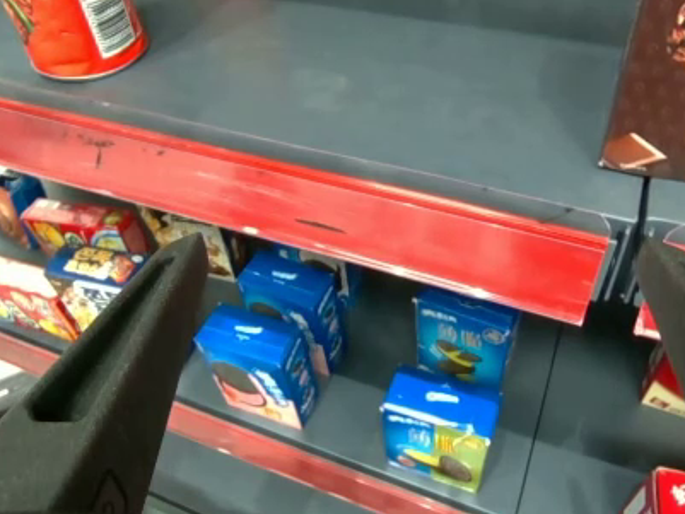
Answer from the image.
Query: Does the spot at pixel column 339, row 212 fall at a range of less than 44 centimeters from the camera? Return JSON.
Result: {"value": true}
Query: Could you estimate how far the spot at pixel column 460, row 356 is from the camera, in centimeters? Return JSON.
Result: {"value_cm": 55.3}
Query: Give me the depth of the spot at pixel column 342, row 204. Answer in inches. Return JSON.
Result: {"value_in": 10.3}
